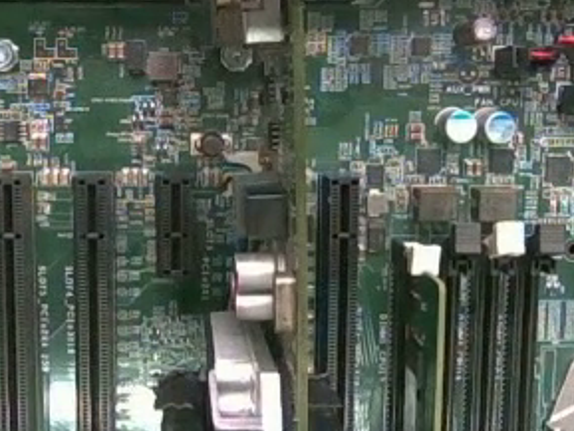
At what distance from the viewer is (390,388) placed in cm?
21.0

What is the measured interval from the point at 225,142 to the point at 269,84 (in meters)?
0.018

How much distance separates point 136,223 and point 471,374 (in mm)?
96

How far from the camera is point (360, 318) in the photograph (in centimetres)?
20.7

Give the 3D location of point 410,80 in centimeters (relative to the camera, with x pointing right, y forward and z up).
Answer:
(3.1, 20.0, 3.4)

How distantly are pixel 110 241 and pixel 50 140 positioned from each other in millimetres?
30

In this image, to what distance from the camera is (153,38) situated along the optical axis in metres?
0.191

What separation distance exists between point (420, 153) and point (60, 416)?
0.115 meters

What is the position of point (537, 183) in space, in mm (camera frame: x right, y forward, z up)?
(64, 207, 9)

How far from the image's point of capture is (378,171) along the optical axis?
0.662 ft

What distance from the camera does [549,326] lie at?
0.700 ft

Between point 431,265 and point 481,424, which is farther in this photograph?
point 481,424

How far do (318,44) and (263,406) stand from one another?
0.098 meters

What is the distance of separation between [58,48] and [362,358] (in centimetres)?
11.1

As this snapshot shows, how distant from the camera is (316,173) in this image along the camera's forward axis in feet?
0.656

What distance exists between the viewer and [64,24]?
188mm

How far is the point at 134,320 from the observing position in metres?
0.201

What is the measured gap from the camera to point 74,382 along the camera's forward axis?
7.91 inches

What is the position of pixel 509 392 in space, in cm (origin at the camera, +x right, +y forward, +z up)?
(5.8, 21.3, -4.6)
